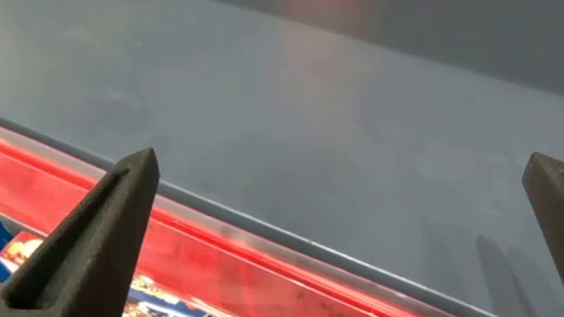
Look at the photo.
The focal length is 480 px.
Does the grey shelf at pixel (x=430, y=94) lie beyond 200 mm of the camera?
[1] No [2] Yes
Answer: [2] Yes
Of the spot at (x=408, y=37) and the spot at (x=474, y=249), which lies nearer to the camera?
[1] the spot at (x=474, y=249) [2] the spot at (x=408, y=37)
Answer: [1] the spot at (x=474, y=249)
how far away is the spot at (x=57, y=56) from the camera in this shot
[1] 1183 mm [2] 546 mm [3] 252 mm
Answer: [3] 252 mm
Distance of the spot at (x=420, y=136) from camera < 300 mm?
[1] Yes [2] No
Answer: [1] Yes
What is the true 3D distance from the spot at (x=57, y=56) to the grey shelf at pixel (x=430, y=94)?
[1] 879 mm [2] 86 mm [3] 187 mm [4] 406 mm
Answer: [3] 187 mm
